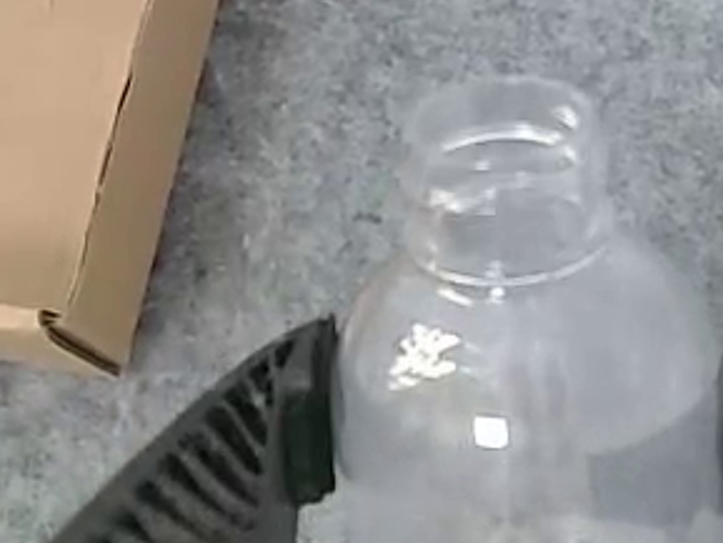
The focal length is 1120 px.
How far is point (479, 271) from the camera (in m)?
0.14
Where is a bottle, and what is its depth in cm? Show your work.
Pixel: (531, 404)
Endpoints: (339, 444), (719, 428)
Span in pixels = √((719 − 339)² + (444 − 428)²) = 380 px
Physical span ≈ 4.6 cm
Distance = focal length × physical span / span in pixels = 1120 × 4.6 / 380 = 13.6 cm
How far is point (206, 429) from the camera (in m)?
0.11
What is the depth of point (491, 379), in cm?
13.3
